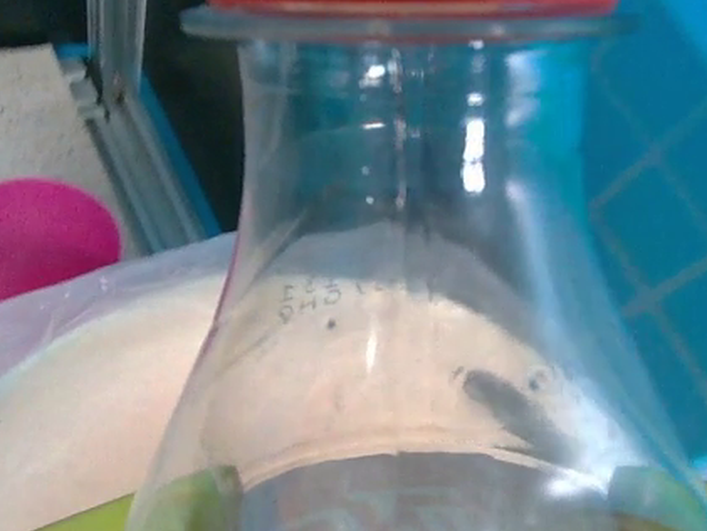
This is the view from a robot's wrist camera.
what is distance of the surface at (662, 340) to the camera
1) 163.6 centimetres
2) 84.0 centimetres
3) 22.2 centimetres
4) 43.1 centimetres
3
Nearer to camera: the surface at (662, 350), or the surface at (91, 209)?
1) the surface at (662, 350)
2) the surface at (91, 209)
1
Give me the depth of the surface at (205, 227).
1) 56.9 centimetres
2) 116.5 centimetres
1
How much is the distance from the surface at (662, 340) to the surface at (662, 350) (centimeters)?
0.4 centimetres
Which one is more in the foreground, the pink goblet seen at (17, 244) or the surface at (74, 355)?
1) the pink goblet seen at (17, 244)
2) the surface at (74, 355)
2
